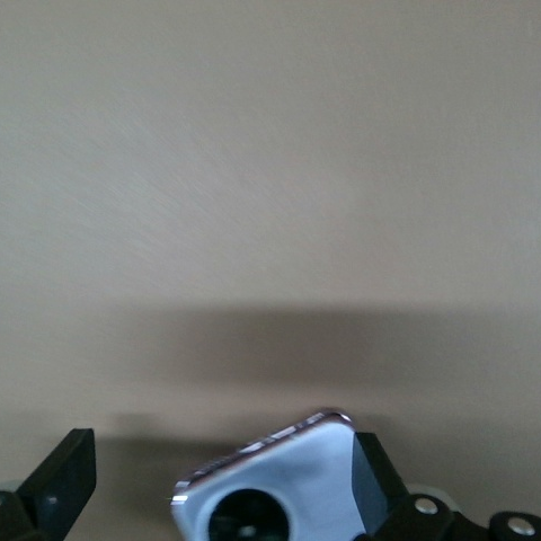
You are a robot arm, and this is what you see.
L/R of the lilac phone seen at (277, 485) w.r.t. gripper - right
